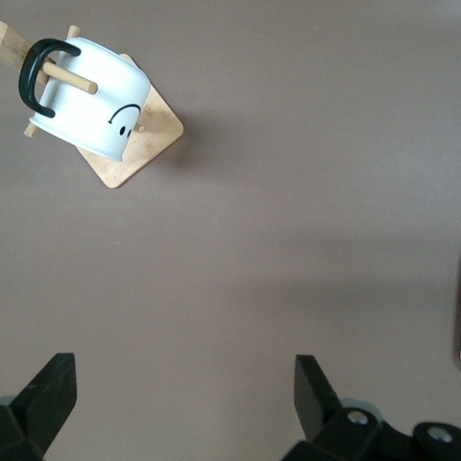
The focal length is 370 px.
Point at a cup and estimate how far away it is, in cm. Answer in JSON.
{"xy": [97, 122], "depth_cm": 33.3}
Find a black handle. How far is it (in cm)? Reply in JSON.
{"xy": [44, 47], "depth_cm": 29.2}
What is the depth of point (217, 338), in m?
0.637
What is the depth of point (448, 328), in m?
0.610
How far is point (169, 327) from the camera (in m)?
0.641
